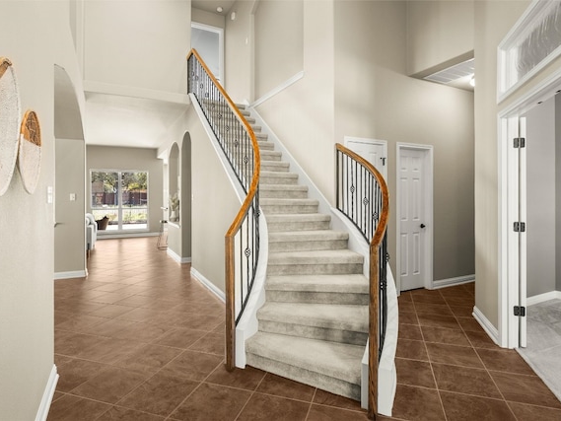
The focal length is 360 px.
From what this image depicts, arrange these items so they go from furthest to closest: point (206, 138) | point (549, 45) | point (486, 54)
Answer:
1. point (206, 138)
2. point (486, 54)
3. point (549, 45)

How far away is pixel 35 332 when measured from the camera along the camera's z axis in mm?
2071

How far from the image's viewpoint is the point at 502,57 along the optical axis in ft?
11.1

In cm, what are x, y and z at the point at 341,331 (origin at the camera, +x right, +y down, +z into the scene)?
(51, 101, 297)

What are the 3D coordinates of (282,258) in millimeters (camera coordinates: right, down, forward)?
(22, 504, 3719)

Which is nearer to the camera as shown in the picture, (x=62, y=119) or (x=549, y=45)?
(x=549, y=45)

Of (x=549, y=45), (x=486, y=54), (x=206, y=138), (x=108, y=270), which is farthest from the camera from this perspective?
(x=108, y=270)

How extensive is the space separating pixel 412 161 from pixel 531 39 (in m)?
2.54

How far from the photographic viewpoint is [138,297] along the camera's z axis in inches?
199

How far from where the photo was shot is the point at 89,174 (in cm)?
1179

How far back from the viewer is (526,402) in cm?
242

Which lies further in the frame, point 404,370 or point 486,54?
point 486,54

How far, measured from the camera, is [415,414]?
2.31 metres

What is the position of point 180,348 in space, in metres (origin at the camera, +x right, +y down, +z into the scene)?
(-0.93, 1.29, 3.34)

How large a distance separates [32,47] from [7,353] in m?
1.60

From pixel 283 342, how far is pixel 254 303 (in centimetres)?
43

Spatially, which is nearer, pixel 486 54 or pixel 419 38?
pixel 486 54

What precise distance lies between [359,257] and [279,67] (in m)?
3.98

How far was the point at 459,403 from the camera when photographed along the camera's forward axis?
2.42 meters

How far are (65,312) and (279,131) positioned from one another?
398 cm

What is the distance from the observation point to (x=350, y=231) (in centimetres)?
424

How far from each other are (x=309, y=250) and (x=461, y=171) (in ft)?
10.7

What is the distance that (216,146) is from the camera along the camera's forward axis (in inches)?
205
